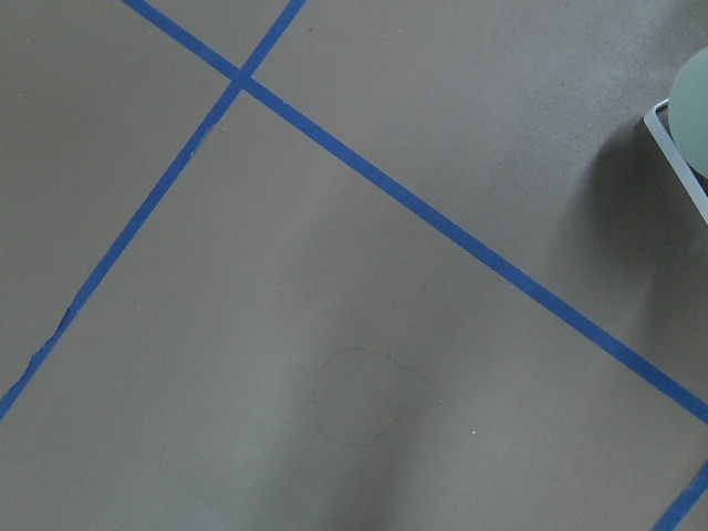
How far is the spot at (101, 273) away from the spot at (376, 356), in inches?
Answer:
8 inches
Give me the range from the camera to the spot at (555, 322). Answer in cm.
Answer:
33 centimetres
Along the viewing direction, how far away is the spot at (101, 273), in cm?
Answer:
37 centimetres
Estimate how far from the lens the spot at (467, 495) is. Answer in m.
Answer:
0.33 metres
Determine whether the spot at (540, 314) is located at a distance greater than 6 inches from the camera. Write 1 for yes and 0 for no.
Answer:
1
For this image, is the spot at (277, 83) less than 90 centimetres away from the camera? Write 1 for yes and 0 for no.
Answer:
1
